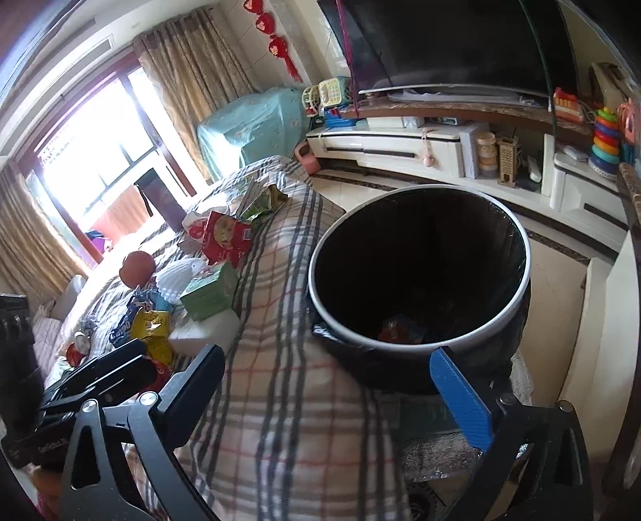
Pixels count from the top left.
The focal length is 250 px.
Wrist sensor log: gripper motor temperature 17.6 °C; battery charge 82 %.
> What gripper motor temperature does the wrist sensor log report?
The reported gripper motor temperature is 17.6 °C.
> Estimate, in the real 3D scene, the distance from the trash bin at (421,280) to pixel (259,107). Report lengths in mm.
1937 mm
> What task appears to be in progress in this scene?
Tidying up and discarding rubbish
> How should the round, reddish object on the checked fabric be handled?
Grip it gently to prevent rolling
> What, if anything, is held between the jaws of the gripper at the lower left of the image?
Nothing clearly visible
